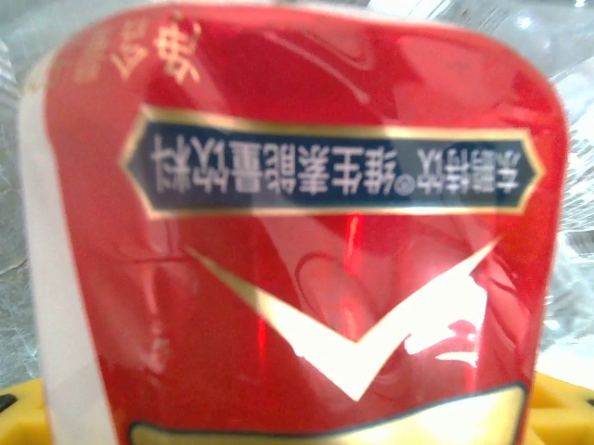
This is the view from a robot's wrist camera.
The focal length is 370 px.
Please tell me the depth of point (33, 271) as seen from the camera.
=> 13.2cm from the camera.
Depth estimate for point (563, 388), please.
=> I'd say 6.7cm.
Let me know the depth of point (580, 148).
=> Its depth is about 17.3cm.
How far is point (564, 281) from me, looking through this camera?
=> Its depth is about 17.4cm.
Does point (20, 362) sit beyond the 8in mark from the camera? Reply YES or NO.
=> NO
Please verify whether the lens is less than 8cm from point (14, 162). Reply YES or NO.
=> NO
